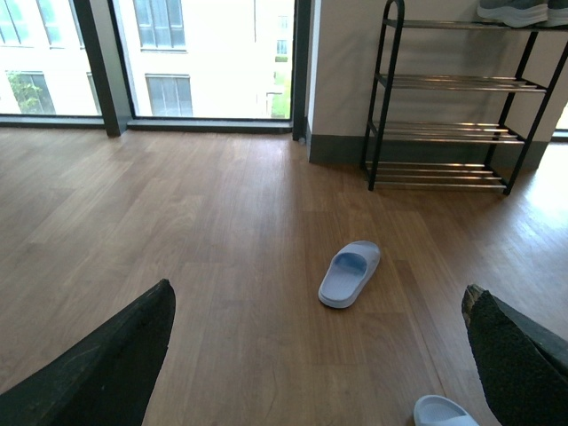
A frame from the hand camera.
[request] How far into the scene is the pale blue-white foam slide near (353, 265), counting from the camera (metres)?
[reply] 0.840 m
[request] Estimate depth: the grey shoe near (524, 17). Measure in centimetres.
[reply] 95.9 cm
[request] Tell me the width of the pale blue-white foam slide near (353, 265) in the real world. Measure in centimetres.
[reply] 9.5 cm
